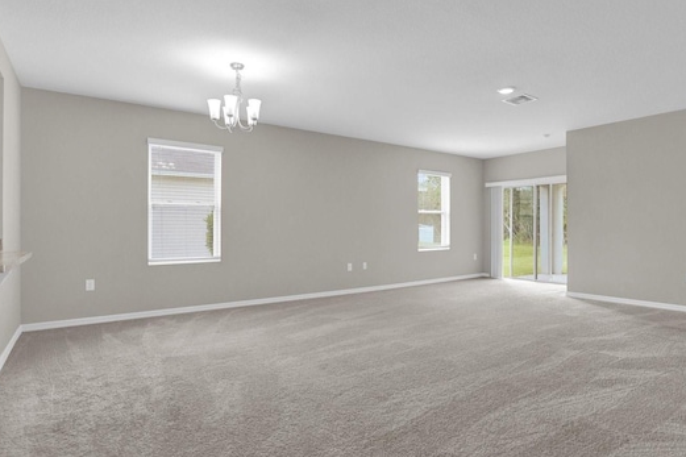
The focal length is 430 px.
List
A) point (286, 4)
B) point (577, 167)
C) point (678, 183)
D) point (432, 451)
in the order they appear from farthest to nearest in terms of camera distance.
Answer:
point (577, 167) → point (678, 183) → point (286, 4) → point (432, 451)

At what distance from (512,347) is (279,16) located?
10.8 feet

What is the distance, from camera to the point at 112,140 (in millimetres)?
4964

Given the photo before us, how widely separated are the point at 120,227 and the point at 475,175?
6.55m

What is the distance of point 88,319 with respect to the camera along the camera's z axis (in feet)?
15.9

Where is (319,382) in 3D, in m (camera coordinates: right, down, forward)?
(-0.16, 1.08, 3.06)

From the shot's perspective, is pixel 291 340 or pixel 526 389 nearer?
pixel 526 389

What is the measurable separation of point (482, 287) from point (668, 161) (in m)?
3.27

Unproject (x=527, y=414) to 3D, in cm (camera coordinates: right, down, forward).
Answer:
(107, 108, 248)

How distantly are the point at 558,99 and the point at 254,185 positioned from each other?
3884 millimetres

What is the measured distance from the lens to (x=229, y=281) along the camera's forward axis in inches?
225

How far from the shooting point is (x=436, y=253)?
812 centimetres

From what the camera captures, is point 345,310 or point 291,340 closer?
point 291,340

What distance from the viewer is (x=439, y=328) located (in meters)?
4.57

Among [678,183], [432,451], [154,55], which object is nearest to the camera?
[432,451]

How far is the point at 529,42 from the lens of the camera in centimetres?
328

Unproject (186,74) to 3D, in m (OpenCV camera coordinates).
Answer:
(-1.45, -1.43, 4.11)

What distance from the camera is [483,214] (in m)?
8.91

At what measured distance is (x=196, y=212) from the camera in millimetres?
5576

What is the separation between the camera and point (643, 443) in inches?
84.0

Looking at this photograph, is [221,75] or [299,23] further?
[221,75]

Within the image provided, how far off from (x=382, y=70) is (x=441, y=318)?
2.86 meters

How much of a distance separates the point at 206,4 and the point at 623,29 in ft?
9.47
